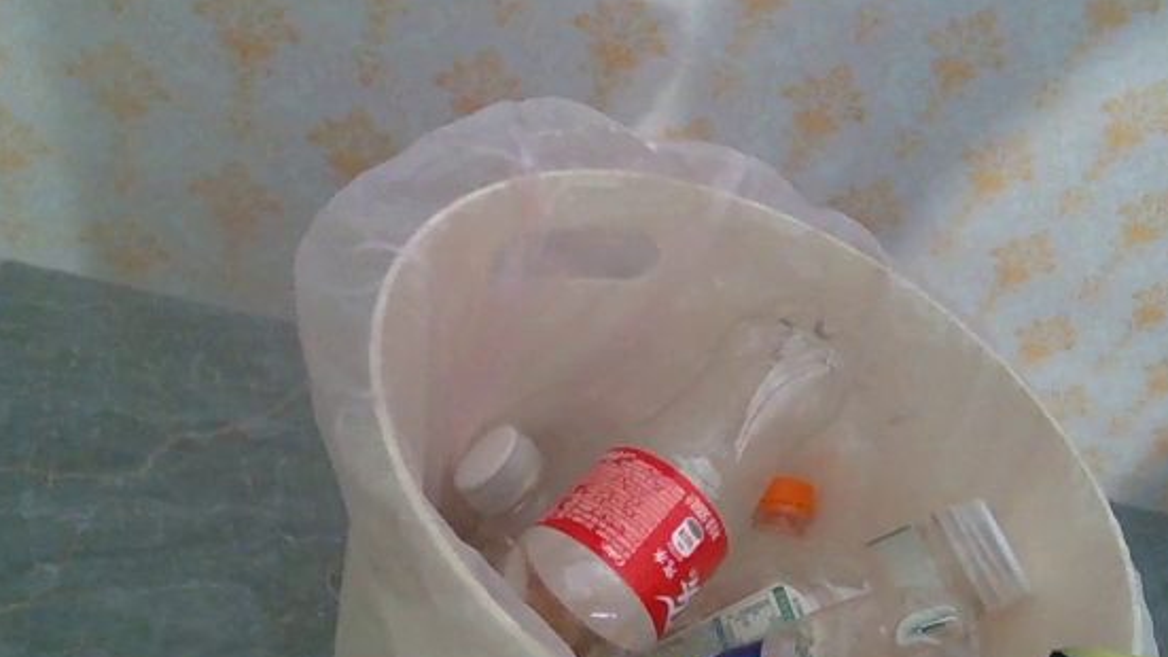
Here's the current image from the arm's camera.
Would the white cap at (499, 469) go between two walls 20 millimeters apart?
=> No.
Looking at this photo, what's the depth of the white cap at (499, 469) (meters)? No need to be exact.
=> Looks like 0.38 meters.
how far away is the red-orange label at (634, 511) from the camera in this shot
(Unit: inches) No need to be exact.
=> 11 inches.
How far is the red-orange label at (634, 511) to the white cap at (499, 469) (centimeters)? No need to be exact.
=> Estimated: 10 centimeters.
